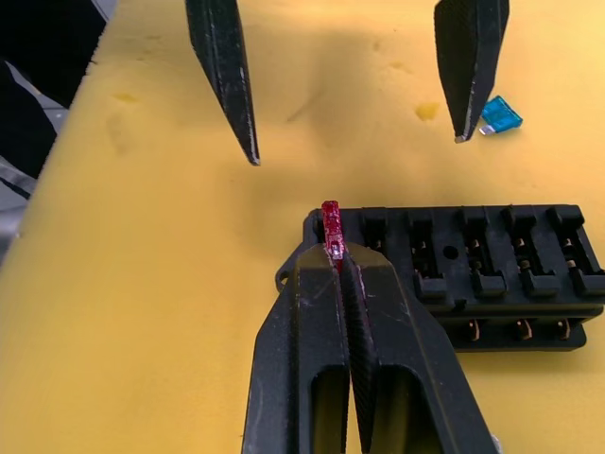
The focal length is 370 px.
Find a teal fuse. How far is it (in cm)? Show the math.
Location: (499, 114)
Edge pixels: (482, 134), (510, 107)
Span in pixels = √((510 - 482)² + (134 - 107)²) = 39 px
True span ≈ 1.8 cm
Distance from the camera = focal length × true span / span in pixels = 370 × 1.8 / 39 = 17.1 cm
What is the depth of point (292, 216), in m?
0.15
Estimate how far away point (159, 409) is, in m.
0.12
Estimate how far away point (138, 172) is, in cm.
16.4
